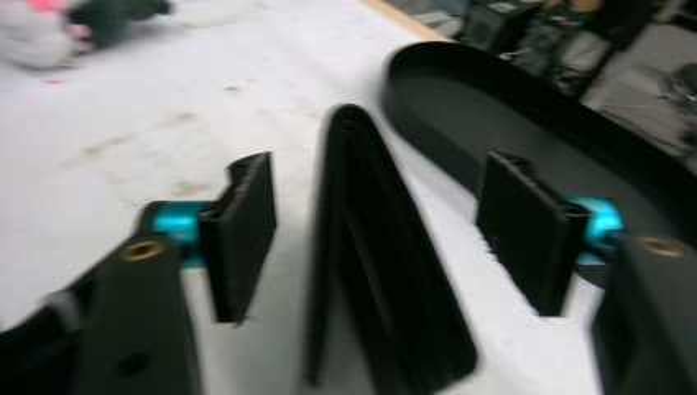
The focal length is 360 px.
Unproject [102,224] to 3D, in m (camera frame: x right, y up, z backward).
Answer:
(-0.144, -0.016, -0.208)

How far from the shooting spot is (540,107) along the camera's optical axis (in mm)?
346

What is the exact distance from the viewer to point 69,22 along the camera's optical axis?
286 mm

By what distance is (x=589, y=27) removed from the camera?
155.1cm

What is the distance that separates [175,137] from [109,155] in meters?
0.044

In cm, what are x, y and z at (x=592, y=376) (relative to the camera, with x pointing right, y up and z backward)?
(13.5, -9.9, -19.6)

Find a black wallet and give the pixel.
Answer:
(373, 254)

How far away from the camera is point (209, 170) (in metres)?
0.248

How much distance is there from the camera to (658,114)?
1701 mm

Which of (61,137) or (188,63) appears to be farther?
(188,63)

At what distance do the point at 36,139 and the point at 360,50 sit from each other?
296 millimetres

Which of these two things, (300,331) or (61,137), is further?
(61,137)

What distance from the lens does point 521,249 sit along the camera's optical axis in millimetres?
91

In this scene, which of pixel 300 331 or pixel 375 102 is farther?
pixel 375 102

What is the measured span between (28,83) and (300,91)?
21.0 cm

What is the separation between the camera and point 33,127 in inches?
9.75

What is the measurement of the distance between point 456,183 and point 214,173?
7.02 inches

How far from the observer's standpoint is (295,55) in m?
0.362
